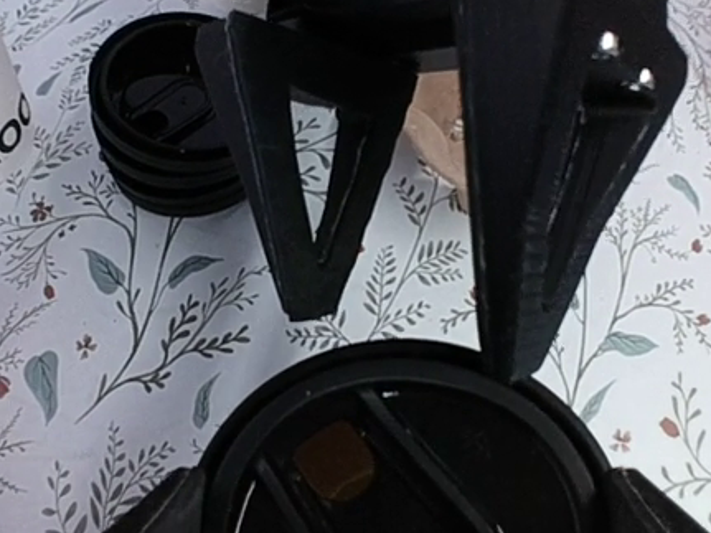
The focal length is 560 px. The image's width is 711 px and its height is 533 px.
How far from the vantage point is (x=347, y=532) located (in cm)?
9.2

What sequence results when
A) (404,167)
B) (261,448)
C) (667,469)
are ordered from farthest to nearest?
(404,167), (667,469), (261,448)

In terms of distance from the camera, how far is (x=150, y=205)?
246 mm

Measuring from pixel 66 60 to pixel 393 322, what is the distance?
283 mm

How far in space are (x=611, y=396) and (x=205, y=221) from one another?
0.676 ft

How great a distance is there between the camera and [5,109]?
256 mm

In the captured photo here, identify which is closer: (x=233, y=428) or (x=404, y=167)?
(x=233, y=428)

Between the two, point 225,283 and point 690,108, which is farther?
point 690,108

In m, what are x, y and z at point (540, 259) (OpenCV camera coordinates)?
(0.031, -0.001, 0.092)

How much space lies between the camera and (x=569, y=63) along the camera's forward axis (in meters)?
0.072

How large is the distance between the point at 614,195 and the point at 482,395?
49mm

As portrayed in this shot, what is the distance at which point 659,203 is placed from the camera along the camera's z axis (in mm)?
275

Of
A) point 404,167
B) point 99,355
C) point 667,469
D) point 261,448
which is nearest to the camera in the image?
point 261,448

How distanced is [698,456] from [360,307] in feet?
0.552

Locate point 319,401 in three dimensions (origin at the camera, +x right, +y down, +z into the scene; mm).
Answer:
(-7, 24, 99)

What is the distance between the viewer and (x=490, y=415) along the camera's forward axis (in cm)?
10.0

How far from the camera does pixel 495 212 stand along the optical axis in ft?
0.285

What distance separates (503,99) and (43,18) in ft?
1.365

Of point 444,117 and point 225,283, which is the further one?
point 444,117

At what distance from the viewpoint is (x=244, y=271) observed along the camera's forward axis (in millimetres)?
256

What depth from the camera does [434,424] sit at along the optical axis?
0.100 meters

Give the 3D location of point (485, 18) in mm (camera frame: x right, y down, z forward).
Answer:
(19, -36, 75)
